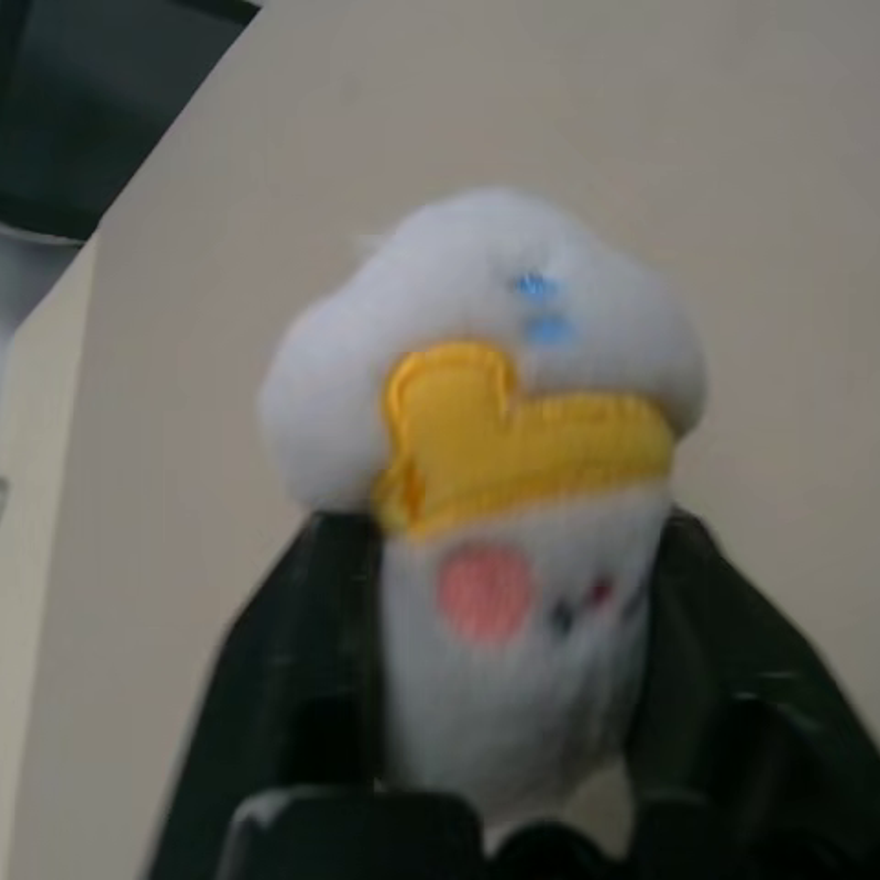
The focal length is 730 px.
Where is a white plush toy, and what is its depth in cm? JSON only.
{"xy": [490, 461], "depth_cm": 6.9}
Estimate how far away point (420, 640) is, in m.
0.069
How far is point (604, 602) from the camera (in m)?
0.069
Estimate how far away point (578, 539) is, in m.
0.068
